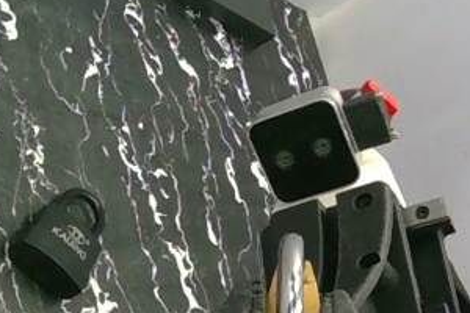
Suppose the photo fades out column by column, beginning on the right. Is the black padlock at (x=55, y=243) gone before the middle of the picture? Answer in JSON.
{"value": "no"}
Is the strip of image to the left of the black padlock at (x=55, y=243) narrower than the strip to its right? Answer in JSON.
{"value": "yes"}
